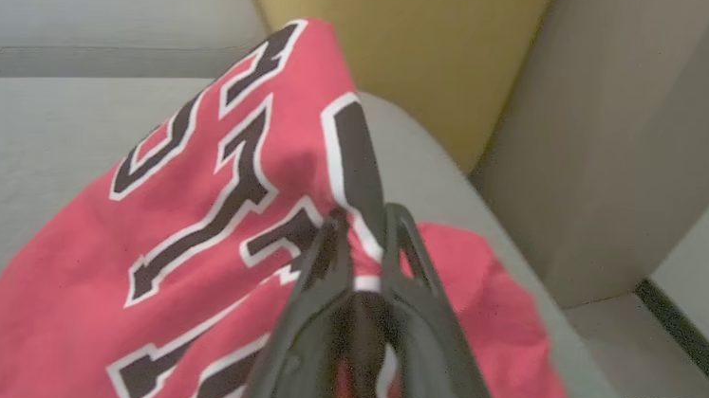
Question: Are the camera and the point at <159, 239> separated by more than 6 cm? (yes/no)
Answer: Yes

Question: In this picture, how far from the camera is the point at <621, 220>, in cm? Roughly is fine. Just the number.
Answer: 61

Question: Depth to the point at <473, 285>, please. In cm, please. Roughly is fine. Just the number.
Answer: 22

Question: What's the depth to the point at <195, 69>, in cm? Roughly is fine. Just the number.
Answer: 55

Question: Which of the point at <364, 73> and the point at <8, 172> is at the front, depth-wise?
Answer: point at <8, 172>

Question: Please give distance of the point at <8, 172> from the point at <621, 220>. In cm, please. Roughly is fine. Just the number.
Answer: 65

